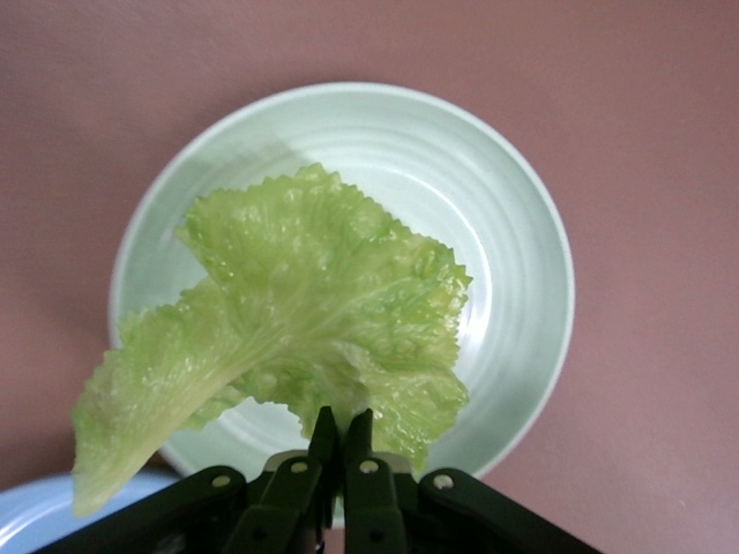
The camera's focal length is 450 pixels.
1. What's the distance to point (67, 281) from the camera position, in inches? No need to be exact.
about 8 in
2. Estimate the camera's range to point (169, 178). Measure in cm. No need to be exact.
about 16 cm
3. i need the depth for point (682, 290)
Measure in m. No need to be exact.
about 0.25 m
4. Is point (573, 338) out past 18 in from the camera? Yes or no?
no
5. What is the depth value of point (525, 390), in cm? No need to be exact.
about 22 cm
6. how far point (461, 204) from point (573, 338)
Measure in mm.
about 104 mm
